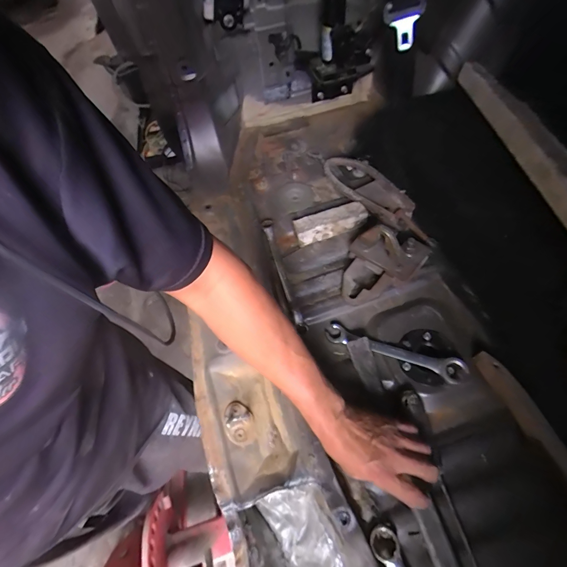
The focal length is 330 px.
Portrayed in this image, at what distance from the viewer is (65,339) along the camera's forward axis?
235 millimetres

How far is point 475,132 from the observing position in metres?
0.59

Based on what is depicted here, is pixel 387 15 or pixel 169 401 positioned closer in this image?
pixel 169 401

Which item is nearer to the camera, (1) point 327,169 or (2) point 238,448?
(2) point 238,448

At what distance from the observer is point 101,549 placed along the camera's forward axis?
102.6 cm

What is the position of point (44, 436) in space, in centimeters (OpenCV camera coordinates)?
(-19.4, 12.4, 26.5)

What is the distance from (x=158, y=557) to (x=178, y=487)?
0.29 m

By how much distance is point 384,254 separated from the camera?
559mm

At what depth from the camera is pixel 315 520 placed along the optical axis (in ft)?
1.54

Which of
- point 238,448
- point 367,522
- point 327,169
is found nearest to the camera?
point 367,522

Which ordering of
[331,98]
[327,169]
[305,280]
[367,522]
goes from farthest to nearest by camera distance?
1. [331,98]
2. [327,169]
3. [305,280]
4. [367,522]

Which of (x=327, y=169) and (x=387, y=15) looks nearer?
(x=387, y=15)

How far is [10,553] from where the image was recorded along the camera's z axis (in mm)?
284

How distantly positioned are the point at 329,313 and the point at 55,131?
0.46 metres

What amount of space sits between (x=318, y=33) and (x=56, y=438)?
0.92 metres

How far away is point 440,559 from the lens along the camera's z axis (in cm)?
37.5

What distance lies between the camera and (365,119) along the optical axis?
0.80 metres

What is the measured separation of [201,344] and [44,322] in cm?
33.3

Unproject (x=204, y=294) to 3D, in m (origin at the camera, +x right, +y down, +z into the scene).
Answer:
(-0.082, 0.012, 0.341)

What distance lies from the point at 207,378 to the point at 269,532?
235 millimetres

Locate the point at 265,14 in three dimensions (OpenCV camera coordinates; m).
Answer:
(-0.038, -0.573, 0.698)

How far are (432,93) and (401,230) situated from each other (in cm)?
36.3

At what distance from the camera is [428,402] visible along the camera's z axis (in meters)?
0.49
